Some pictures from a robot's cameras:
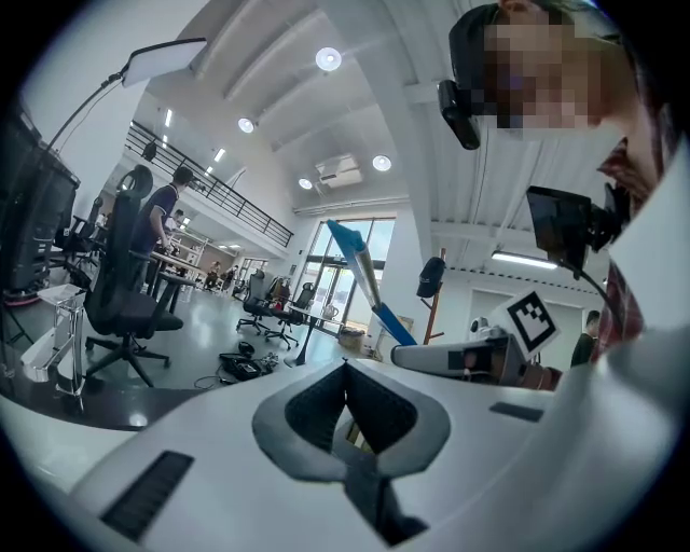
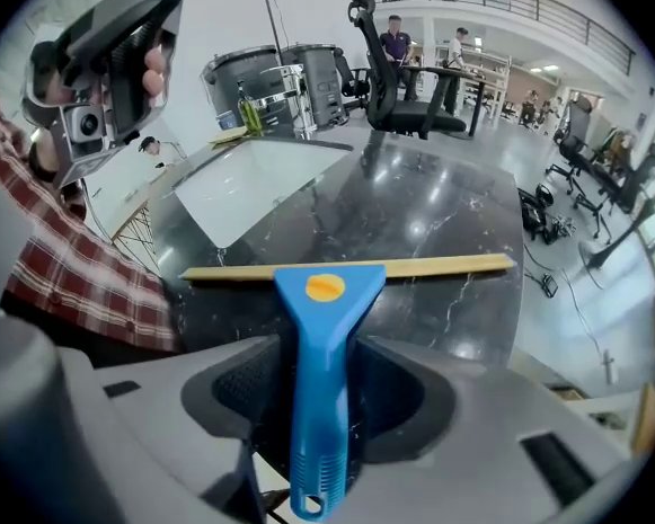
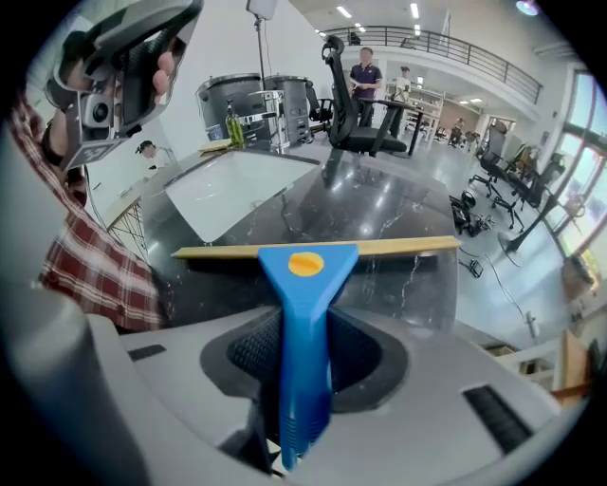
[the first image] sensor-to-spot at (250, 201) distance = 5.51 m
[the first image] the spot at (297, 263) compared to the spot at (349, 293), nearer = the spot at (349, 293)
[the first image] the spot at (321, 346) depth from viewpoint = 3.47 m
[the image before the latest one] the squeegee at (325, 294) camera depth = 0.11 m
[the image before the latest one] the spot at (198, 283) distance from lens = 0.17 m
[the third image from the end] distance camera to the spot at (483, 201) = 1.61 m
